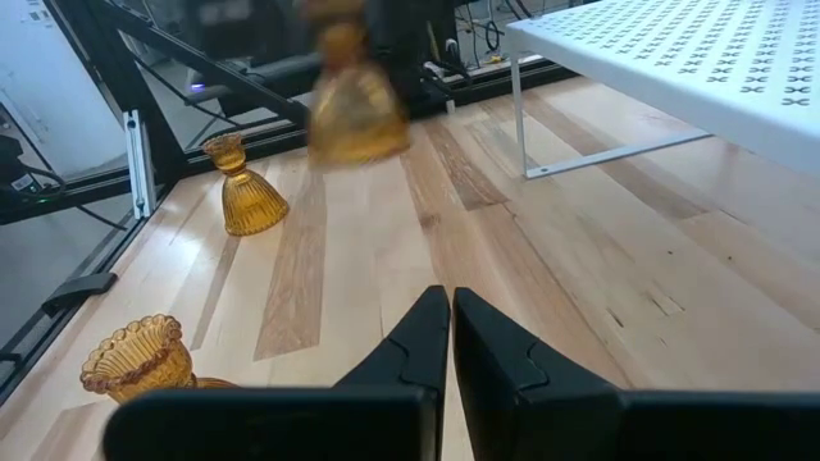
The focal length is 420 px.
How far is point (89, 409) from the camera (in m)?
0.268
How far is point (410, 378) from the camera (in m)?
0.061
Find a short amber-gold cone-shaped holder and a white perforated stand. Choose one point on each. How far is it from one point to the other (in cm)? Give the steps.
Short amber-gold cone-shaped holder: pixel (254, 205), depth ≈ 42.0 cm
White perforated stand: pixel (710, 58), depth ≈ 17.3 cm
Difference in the image plane ≈ 28.7 cm
Depth difference = 42.0 - 17.3 = 24.7 cm
Distance = √(difference in the image plane² + depth difference²) = √(28.7² + 24.7²) = 37.9 cm
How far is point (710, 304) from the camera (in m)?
0.237
